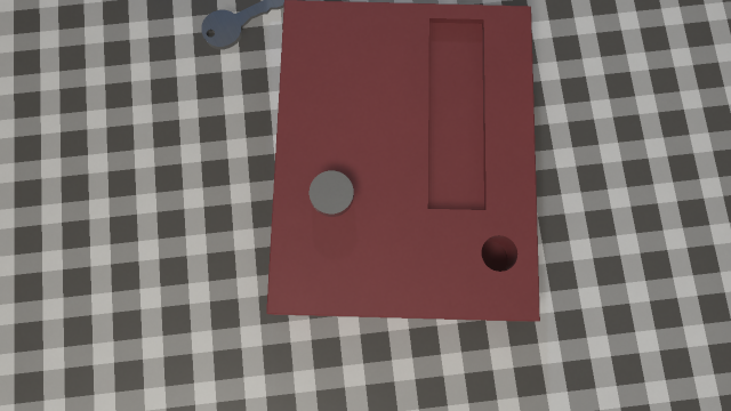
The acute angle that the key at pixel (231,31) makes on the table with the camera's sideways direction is 19°.
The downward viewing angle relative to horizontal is 79°.
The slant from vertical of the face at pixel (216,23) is 89°.
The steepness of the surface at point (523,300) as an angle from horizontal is 0°.
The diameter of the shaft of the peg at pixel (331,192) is 2 cm.
